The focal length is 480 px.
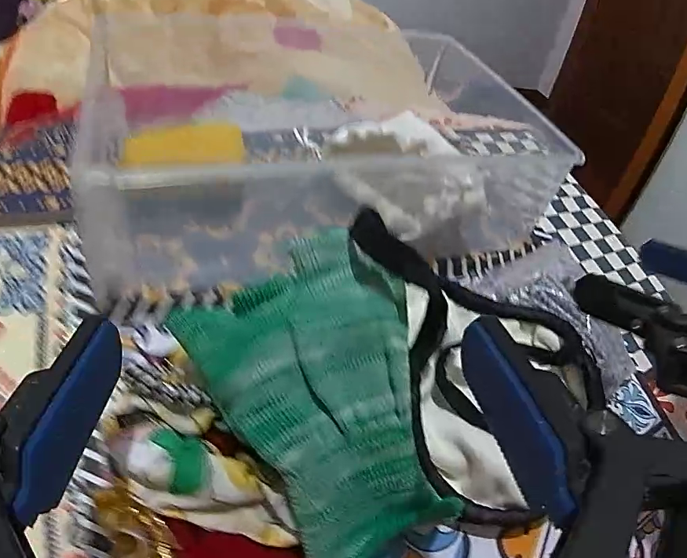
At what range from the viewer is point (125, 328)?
19.6cm

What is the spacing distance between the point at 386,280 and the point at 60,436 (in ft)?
0.369

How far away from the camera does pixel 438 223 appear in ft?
0.799

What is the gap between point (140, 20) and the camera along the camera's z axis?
23.9 centimetres

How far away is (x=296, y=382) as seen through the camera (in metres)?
0.141

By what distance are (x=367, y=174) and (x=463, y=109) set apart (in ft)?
0.576

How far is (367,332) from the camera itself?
0.150 m

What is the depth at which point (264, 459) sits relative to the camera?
0.144 meters

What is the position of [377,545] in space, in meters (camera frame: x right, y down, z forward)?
(0.012, 0.085, 0.136)

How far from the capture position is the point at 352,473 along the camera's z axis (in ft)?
0.451

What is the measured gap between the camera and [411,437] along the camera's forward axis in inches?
5.85

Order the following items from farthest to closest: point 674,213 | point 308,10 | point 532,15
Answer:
1. point 532,15
2. point 674,213
3. point 308,10

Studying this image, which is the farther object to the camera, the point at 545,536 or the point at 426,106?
the point at 426,106

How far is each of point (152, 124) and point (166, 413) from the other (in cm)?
22.2

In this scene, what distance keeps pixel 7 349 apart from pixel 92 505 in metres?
0.079

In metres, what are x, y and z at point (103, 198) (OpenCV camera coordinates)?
(-0.083, -0.026, 0.152)

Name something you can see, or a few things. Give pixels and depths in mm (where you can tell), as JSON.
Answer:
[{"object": "piled orange blanket", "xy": [229, 0], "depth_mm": 689}, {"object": "green knitted glove", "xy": [331, 408], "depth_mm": 139}, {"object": "clear plastic box", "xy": [543, 165]}, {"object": "white cloth", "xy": [418, 154]}, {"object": "yellow sponge", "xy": [182, 147], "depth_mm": 235}]

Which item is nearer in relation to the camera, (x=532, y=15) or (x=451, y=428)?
(x=451, y=428)
